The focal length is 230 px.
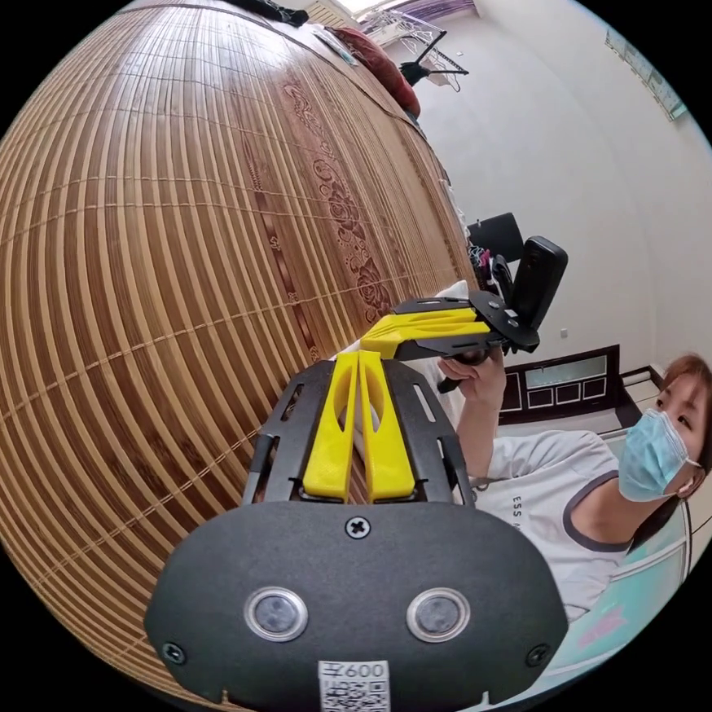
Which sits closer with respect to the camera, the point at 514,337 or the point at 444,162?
the point at 514,337

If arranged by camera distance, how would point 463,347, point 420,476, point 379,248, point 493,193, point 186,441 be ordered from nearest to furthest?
point 420,476
point 186,441
point 463,347
point 379,248
point 493,193

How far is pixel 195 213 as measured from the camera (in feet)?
0.441

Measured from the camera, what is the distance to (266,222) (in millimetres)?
191

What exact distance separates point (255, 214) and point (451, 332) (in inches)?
8.14

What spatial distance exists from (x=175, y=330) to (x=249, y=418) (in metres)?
0.082

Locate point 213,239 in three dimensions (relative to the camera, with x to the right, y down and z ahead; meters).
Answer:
(-0.114, -0.092, 0.148)

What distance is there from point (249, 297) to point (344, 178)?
0.283 m

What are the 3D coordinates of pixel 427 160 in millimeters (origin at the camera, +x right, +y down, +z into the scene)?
(341, -934, 828)

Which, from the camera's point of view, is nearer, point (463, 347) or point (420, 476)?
point (420, 476)

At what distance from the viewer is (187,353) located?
12.8 cm

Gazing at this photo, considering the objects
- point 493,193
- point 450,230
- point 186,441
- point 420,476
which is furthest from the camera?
point 493,193

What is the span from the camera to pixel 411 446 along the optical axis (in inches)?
2.99

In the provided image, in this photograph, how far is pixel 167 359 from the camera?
116mm

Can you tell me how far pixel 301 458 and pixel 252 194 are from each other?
235 mm

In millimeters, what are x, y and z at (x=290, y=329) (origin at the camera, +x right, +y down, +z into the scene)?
(-59, -24, 202)

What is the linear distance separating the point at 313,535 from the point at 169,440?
122mm

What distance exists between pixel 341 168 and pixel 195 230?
0.290 m

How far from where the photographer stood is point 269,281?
0.622 feet

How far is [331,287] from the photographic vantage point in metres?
0.253

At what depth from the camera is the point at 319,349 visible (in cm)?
22.7

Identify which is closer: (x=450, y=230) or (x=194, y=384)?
(x=194, y=384)

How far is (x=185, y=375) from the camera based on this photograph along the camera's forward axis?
0.124 m
